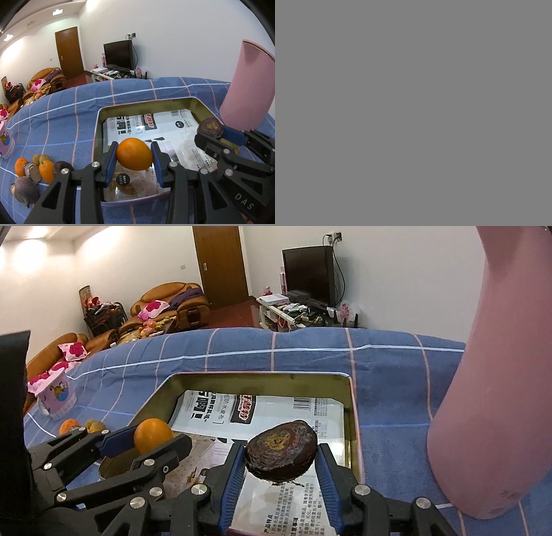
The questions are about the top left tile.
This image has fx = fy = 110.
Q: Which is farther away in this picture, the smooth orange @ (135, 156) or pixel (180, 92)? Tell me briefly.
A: Of the smooth orange @ (135, 156) and pixel (180, 92), the one with the larger depth is pixel (180, 92).
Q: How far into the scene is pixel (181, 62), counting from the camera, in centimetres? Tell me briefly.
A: From the viewpoint of this photo, pixel (181, 62) is 91.4 centimetres away.
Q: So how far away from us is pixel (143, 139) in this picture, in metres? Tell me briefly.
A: Along the camera's viewing axis, pixel (143, 139) is 0.180 metres out.
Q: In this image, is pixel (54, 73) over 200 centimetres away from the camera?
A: Yes
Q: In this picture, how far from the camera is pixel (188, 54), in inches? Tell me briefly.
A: Measured from the camera, pixel (188, 54) is 31.7 inches away.
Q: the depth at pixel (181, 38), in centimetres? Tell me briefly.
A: The distance from the camera to pixel (181, 38) is 75.9 centimetres.
